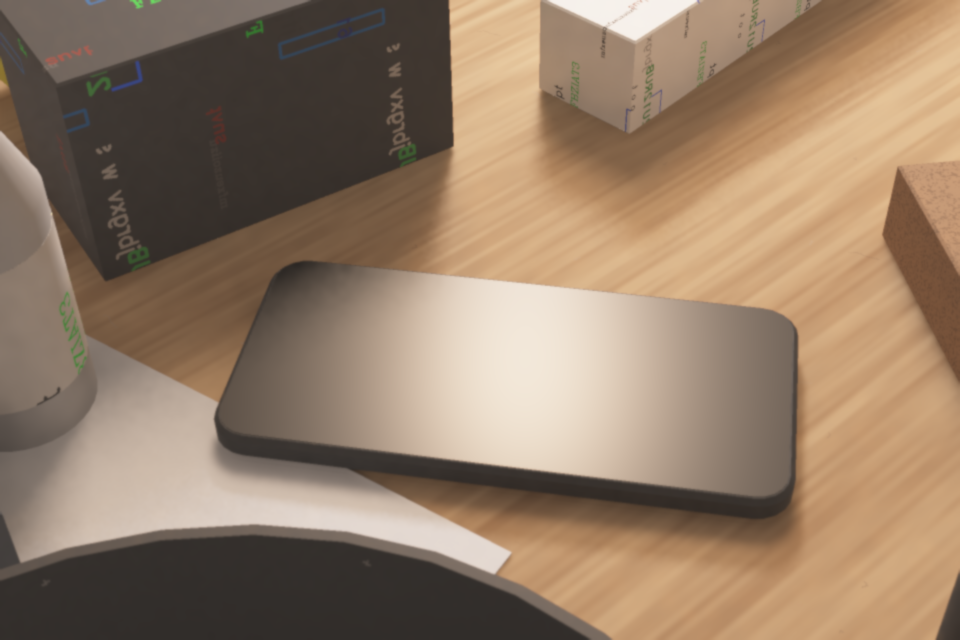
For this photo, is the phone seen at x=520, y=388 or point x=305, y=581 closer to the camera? point x=305, y=581
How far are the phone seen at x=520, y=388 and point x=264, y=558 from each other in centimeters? approximately 10.7 cm
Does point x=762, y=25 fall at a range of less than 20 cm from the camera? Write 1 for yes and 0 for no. 0
